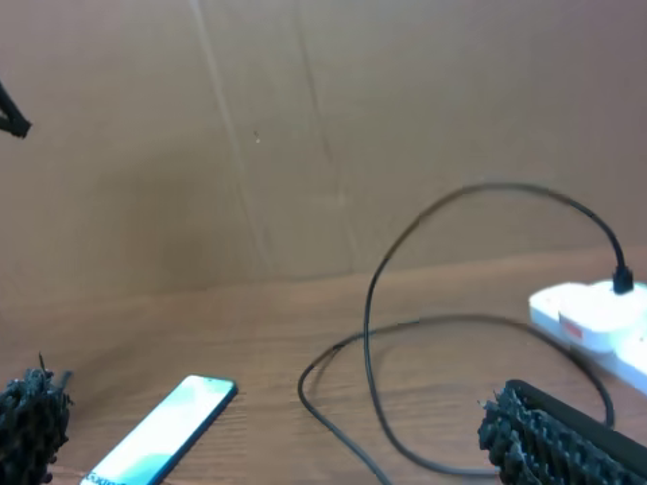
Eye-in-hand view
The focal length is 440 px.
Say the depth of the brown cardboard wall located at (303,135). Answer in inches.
24.3 in.

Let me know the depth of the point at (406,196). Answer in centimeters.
61.4 cm.

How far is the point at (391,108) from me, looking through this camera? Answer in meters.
0.578 m.

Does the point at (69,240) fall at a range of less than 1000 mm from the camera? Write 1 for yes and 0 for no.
1

